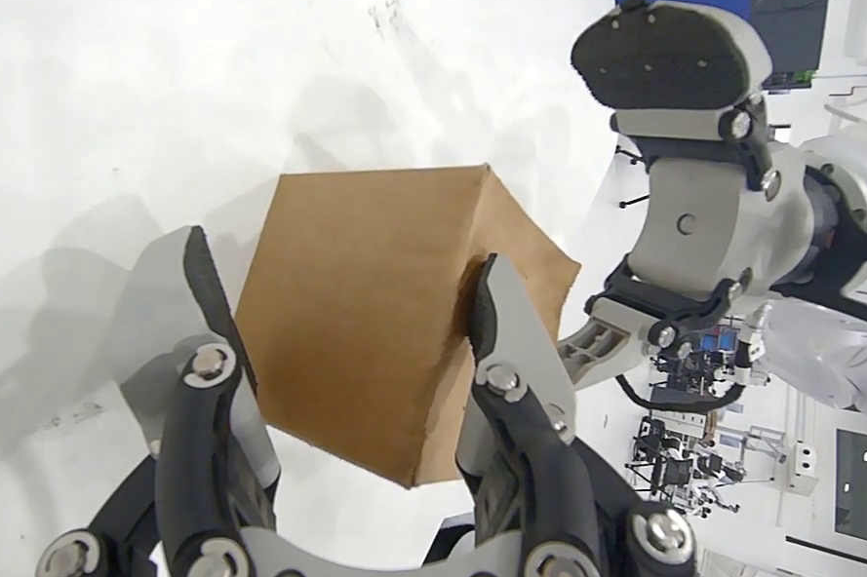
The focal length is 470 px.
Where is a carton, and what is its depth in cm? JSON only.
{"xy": [364, 329], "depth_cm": 12.6}
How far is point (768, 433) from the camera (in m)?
5.506
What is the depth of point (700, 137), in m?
0.157
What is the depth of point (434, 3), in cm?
22.6
